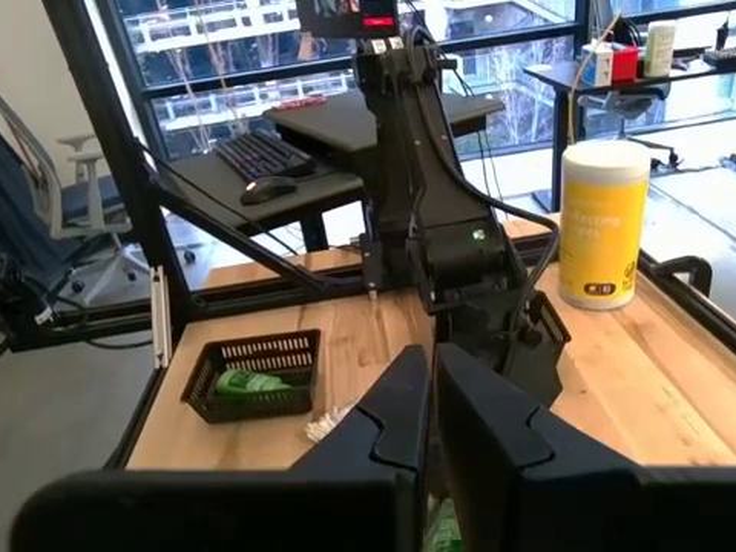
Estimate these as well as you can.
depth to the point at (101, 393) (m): 2.10
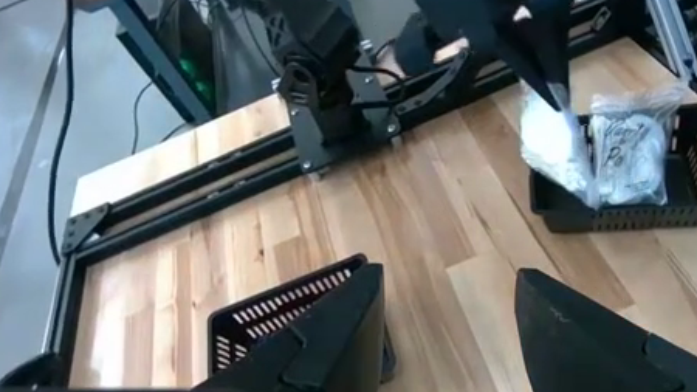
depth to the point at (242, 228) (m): 0.61
